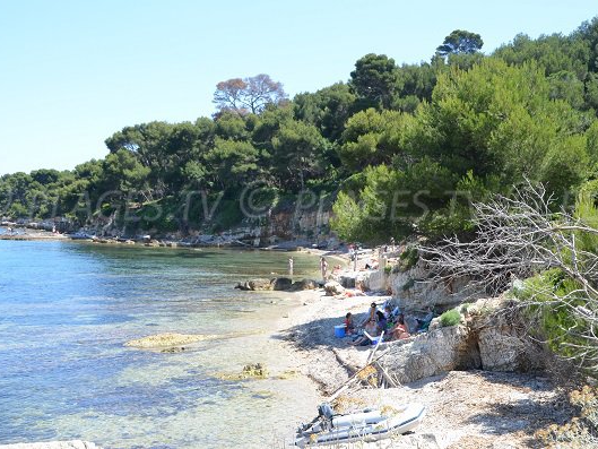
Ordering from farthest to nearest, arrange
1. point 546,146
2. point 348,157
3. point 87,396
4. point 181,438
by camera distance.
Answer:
point 348,157
point 546,146
point 87,396
point 181,438

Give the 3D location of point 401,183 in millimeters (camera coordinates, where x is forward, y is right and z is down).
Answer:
(21733, 3632, -1438)

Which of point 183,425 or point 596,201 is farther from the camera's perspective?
point 596,201

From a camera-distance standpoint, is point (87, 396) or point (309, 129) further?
point (309, 129)

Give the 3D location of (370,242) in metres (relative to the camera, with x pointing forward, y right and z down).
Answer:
(23.36, 2.70, 0.69)

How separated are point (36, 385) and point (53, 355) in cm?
340

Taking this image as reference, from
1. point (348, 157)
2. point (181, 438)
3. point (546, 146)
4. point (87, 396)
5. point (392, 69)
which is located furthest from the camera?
point (392, 69)

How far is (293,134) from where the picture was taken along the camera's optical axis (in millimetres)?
68060

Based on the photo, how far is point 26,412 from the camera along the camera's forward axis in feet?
48.8

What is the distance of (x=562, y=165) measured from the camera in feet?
68.1

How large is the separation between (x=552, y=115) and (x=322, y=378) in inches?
521

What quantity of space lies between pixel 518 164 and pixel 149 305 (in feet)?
61.7

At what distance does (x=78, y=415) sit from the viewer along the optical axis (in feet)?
47.6

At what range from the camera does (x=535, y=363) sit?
42.7ft

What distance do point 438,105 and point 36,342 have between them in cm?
1725

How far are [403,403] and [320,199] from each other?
5520cm

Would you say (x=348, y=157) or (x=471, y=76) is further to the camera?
(x=348, y=157)

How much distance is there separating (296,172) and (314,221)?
9.67 meters

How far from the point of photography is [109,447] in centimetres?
1251

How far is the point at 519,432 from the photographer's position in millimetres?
10279

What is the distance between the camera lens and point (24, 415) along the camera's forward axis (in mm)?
14618

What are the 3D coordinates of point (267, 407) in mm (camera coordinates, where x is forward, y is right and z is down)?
(14601, -754, 4357)

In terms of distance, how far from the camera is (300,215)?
69.9 metres
